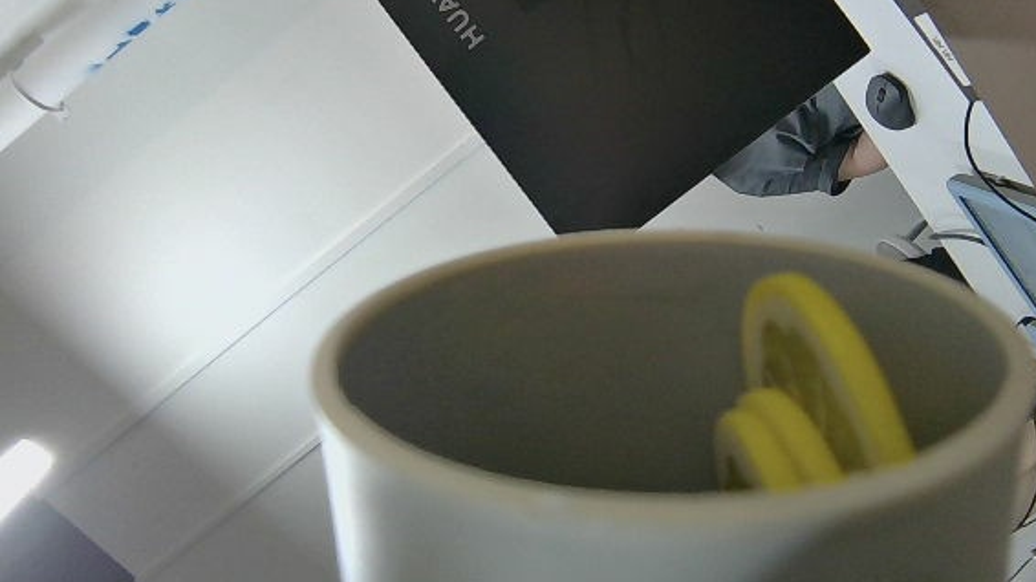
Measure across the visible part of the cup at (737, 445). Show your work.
Actual span ≈ 7.3 cm
Edge pixels: (323, 445), (1016, 445)
Span in the image = 1016 - 323 = 693 px
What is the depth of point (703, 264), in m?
0.134
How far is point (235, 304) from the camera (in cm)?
260.3
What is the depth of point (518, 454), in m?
0.141
